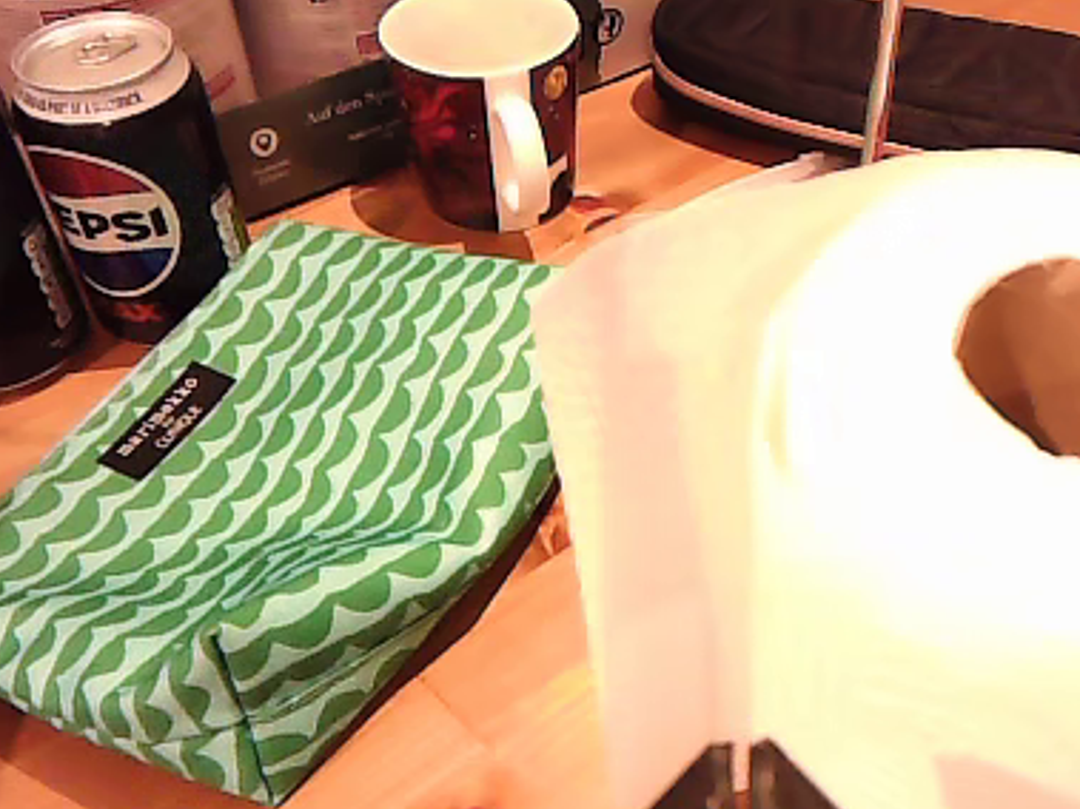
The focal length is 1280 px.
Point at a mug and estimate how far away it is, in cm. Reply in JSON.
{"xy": [480, 47], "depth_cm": 53.7}
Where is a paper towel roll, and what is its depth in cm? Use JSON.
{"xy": [998, 479], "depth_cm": 16.2}
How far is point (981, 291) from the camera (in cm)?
18.2
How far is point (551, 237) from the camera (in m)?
0.568
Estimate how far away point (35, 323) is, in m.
0.479
